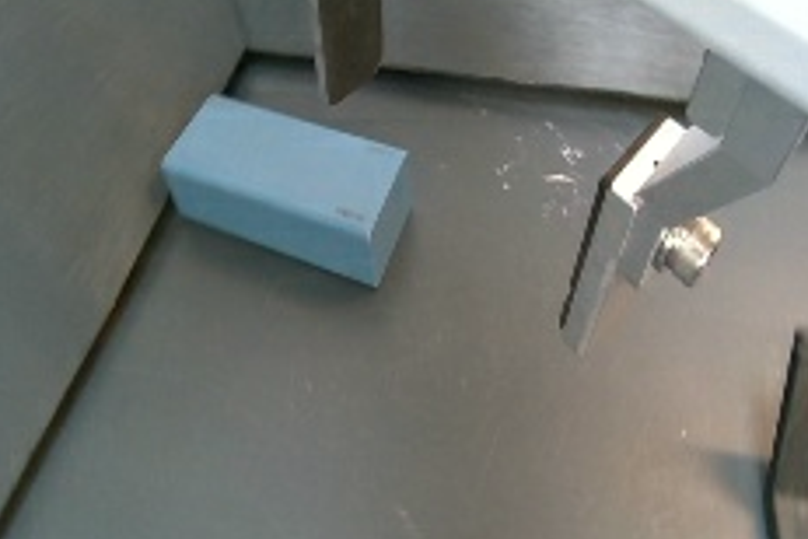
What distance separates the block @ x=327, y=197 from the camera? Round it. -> About 22 cm.
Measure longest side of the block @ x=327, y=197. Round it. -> About 10 cm.
